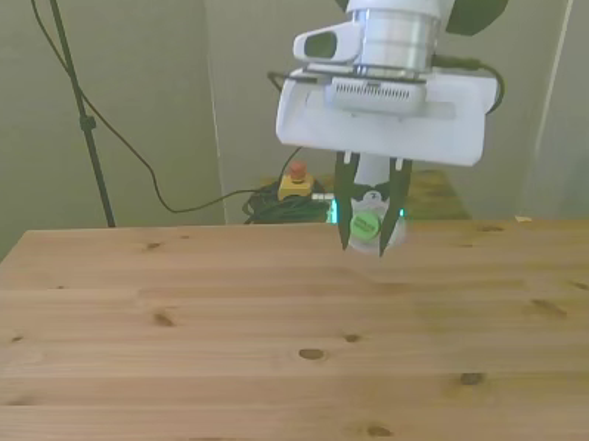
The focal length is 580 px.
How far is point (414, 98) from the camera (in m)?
0.535
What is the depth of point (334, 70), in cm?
53.8
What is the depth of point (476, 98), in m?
0.516
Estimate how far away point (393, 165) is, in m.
0.558
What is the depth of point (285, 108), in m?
0.570
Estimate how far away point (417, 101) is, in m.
0.534
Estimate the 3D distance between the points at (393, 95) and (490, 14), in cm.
15.3
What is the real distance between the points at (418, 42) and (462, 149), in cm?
10.4
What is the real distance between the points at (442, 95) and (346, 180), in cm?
12.0
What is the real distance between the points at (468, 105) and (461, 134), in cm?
2.6
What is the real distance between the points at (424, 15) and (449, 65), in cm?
5.3
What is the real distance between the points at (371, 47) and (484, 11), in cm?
15.6
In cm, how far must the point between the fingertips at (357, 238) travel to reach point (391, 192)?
6.1
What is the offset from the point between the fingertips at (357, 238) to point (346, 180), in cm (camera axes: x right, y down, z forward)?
-1.5, -5.7, -2.1
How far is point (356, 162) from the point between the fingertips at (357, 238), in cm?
7.8
